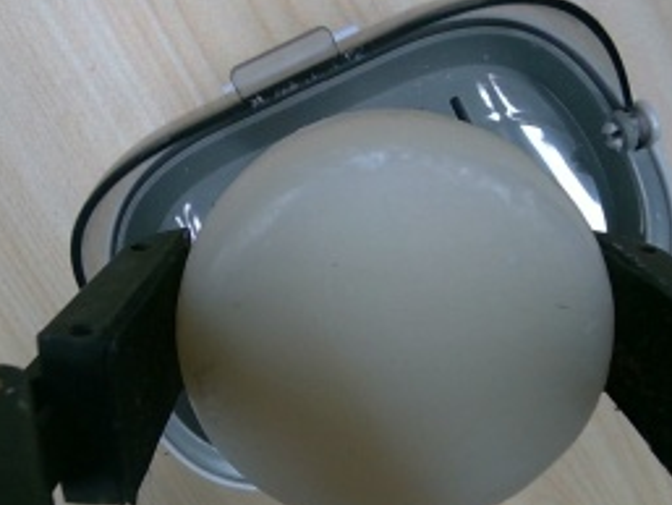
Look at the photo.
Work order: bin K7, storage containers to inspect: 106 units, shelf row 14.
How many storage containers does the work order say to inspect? 106 units
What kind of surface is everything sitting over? It's a light surface with a wood-grain look.
Let me check the distance from the surface at (40, 310) to the surface at (607, 252). [cm] Reply in plain English. I'd say 16.3 centimeters.
If you stretched a string from the surface at (171, 103) straight to the surface at (508, 90), how long would it be (cm)? Reply in plain English. That's roughly 9.4 centimeters.
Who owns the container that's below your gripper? I can't tell who owns it from the photo.
The point at (568, 53) to the cream-white egg at (396, 310), how far (cm)? Reply in plain English. Estimated: 10.3 centimeters.
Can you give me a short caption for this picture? A gripper holds a smooth, pale rounded object above a grey container.
From where this photo was taken, how far away is the cream-white egg at (396, 310) (cm)? Reply in plain English. Roughly 7.8 centimeters from the viewpoint.
